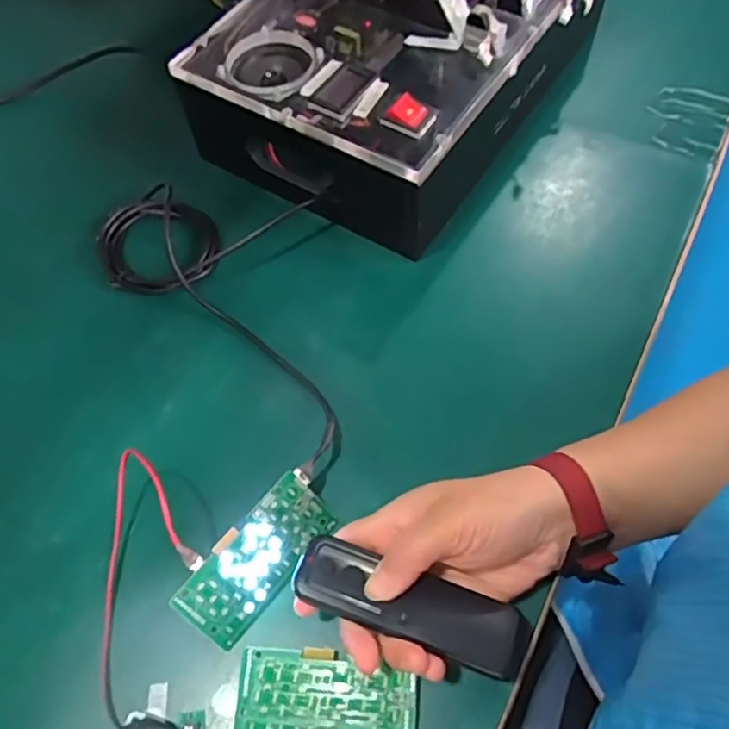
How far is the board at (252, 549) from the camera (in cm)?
36.0
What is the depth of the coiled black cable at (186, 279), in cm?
46.2
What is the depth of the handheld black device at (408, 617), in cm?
32.1
